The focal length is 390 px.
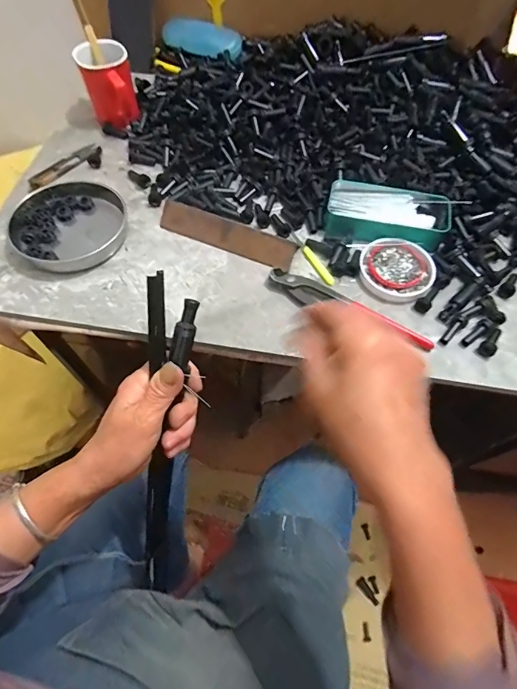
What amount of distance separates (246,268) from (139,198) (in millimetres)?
197

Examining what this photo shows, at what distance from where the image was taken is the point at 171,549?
625 mm

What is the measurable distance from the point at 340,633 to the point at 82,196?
0.658 metres

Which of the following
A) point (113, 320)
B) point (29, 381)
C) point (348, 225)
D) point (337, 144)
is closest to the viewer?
point (113, 320)

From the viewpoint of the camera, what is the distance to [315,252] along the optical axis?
50.1cm

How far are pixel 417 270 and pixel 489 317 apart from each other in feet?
0.328

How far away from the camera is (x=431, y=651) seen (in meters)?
0.215

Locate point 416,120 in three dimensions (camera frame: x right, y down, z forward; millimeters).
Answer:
(244, -347, 598)

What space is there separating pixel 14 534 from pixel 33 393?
27.10 inches

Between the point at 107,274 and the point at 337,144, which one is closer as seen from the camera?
the point at 107,274

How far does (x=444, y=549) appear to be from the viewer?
217 millimetres

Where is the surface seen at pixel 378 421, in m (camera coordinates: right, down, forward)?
(0.070, 0.045, 0.225)

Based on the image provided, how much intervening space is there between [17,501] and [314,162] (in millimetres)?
550

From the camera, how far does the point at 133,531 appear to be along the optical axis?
51.6cm

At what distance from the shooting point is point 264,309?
45.8 cm

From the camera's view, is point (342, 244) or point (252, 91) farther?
point (252, 91)

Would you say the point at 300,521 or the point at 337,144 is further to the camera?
the point at 337,144

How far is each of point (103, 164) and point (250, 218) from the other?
25.2 centimetres

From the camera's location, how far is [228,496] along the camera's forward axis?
115.2cm

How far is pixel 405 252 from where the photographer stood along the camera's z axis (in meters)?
0.497

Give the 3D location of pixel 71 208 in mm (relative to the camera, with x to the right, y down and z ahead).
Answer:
(-255, -186, 529)

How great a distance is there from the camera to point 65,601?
44.5 centimetres

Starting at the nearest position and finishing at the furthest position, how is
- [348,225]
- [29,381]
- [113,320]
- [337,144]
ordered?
[113,320], [348,225], [337,144], [29,381]
